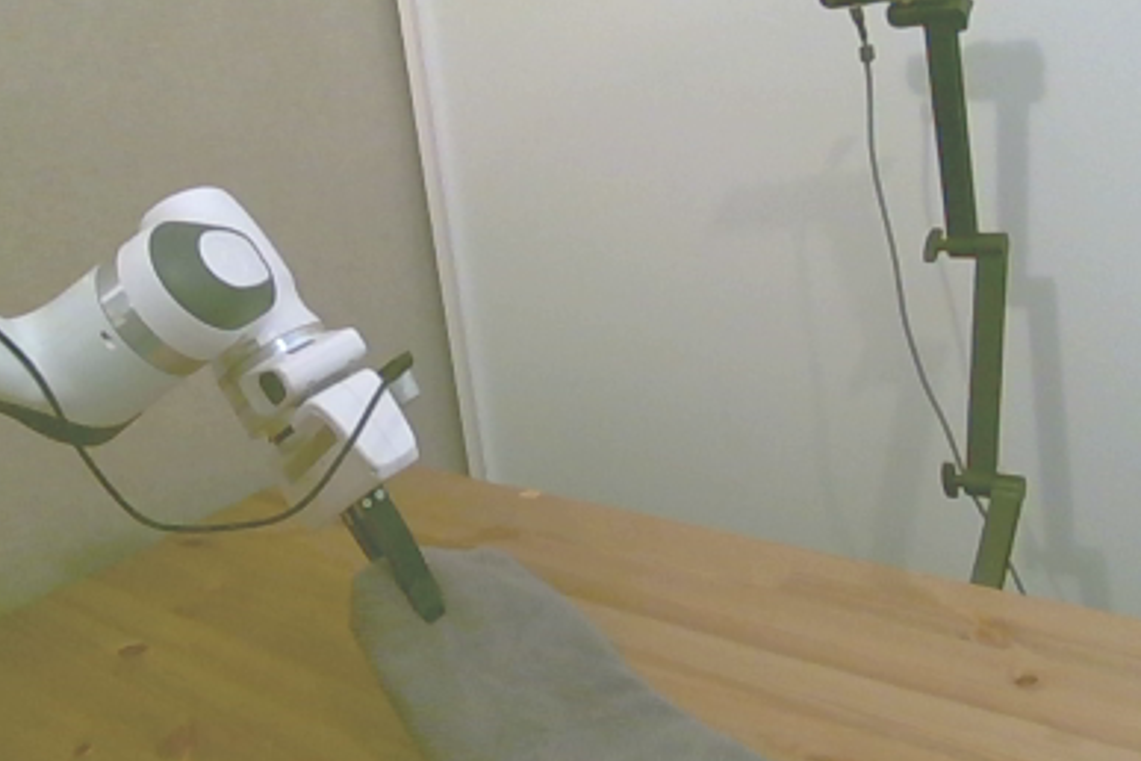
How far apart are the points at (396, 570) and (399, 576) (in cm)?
0.5
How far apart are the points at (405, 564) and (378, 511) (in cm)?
4.2
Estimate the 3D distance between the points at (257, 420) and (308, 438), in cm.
3.8
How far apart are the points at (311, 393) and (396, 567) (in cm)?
14.5
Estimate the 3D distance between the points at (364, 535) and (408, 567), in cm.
4.2
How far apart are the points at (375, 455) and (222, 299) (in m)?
0.14
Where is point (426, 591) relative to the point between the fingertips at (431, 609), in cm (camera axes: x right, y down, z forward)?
-0.4, -1.4, -0.7
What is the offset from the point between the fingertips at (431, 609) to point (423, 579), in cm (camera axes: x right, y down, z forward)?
-0.6, -2.2, -0.6
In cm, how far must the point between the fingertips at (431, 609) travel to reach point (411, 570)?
3.4
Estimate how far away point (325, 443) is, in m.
0.81
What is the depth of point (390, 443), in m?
0.76
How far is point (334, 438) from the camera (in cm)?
78.2
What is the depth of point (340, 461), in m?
0.79
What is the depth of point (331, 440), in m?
0.79
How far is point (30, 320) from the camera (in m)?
0.76
